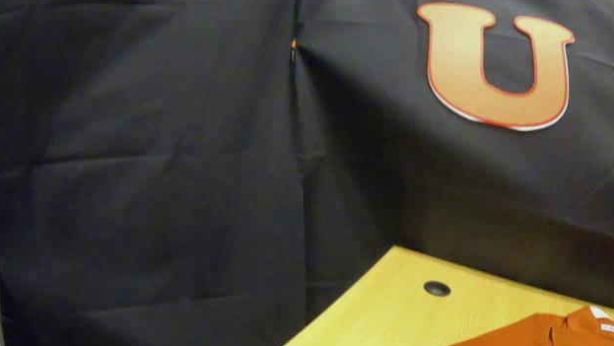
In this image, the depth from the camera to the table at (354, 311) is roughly 17.6 inches.
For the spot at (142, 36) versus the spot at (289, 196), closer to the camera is the spot at (142, 36).
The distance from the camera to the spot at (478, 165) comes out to 21.7 inches.
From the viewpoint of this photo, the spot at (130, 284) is 21.0 inches away.
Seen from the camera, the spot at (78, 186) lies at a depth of 19.0 inches.
